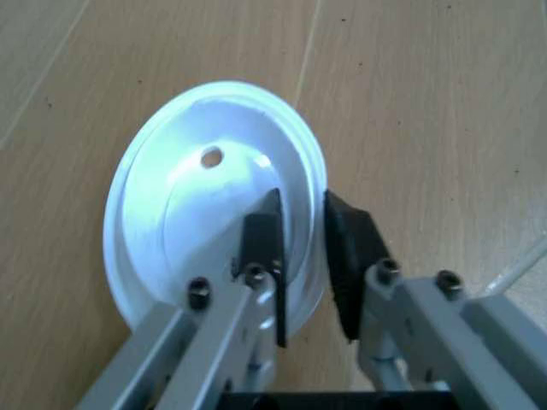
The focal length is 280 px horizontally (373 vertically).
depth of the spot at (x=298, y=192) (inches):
5.5
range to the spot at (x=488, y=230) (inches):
5.2
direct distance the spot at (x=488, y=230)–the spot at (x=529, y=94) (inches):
2.9
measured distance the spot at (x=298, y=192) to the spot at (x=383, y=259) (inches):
2.2
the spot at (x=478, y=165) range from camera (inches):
5.6
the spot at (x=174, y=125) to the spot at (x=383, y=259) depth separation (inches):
1.8
